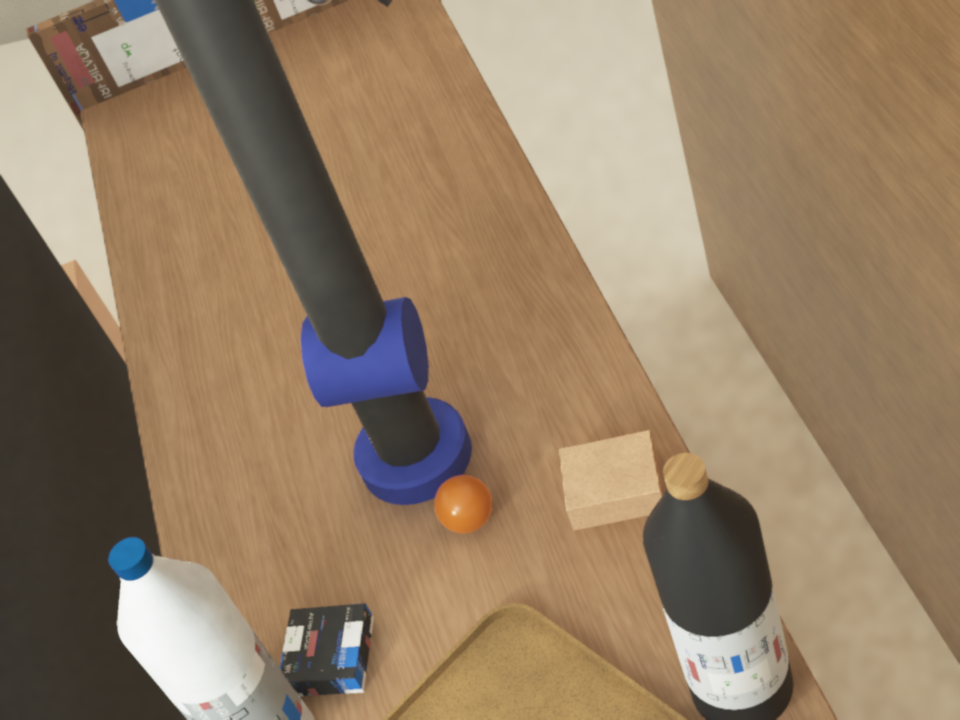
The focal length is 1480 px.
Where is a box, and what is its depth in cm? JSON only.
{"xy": [610, 480], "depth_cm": 141.2}
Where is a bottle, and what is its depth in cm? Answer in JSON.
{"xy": [197, 641], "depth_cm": 116.8}
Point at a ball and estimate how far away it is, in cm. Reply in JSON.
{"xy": [463, 504], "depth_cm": 142.0}
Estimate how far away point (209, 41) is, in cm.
112.7
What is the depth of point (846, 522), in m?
2.351
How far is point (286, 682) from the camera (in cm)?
130.4
